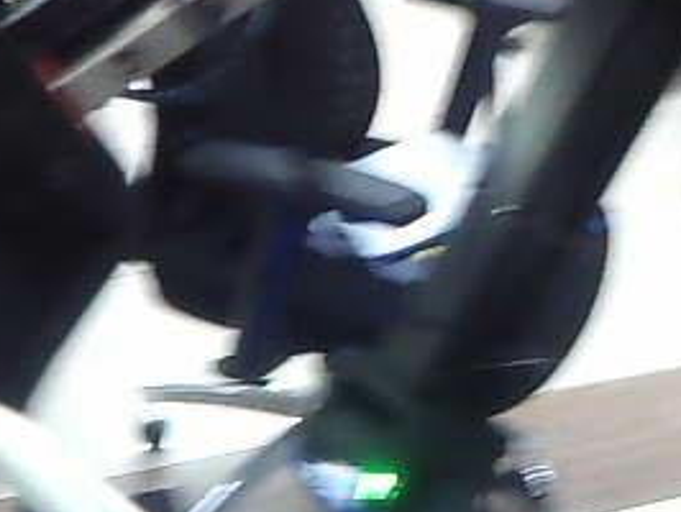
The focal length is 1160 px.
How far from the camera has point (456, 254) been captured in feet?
1.57

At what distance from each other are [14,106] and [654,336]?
6.662ft

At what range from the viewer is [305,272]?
123.8 centimetres

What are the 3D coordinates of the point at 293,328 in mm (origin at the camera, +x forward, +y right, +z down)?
(1251, -51, 79)

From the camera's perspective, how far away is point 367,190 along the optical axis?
1087mm

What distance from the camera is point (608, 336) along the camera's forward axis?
212.5cm

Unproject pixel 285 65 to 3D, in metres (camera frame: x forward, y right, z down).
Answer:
(1.313, -0.062, -0.216)

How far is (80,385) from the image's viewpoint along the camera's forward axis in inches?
74.22

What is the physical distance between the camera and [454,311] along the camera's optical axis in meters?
0.47

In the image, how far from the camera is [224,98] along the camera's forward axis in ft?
4.17

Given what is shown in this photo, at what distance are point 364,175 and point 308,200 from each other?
61mm

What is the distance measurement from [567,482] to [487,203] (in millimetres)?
1364

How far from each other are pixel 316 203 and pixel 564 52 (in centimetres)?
67.4

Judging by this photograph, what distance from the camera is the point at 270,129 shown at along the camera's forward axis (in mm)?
1322

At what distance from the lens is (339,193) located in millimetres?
1094

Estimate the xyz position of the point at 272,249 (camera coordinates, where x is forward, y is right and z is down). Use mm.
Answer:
(1174, -69, -7)

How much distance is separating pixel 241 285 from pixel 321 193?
0.17 m
